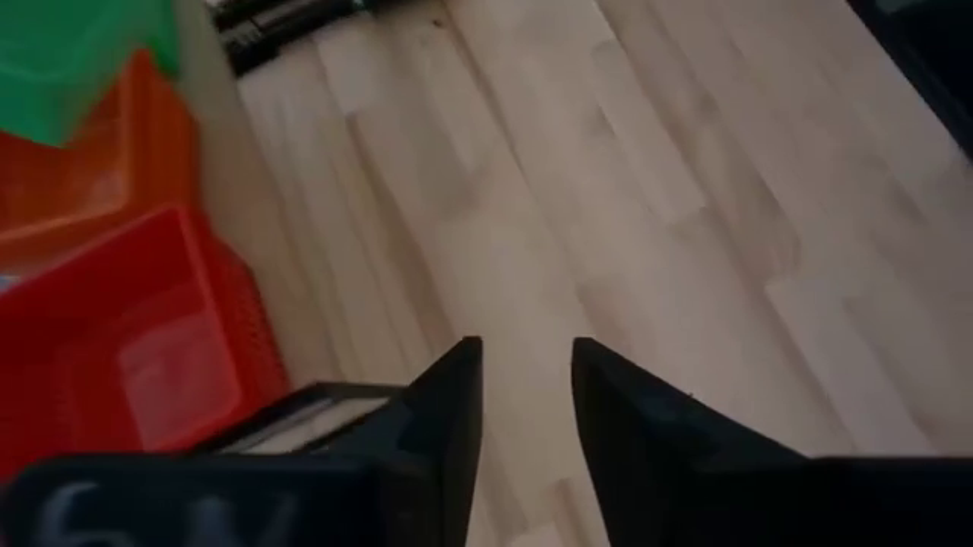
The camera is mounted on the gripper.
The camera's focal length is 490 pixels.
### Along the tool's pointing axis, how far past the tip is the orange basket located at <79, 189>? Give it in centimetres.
24.2cm.

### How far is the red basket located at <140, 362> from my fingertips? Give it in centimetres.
28.7cm.

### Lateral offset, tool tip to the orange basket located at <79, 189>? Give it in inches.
11.7in to the left.

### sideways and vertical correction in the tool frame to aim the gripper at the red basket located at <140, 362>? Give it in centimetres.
22.0cm to the left, 9.2cm down.

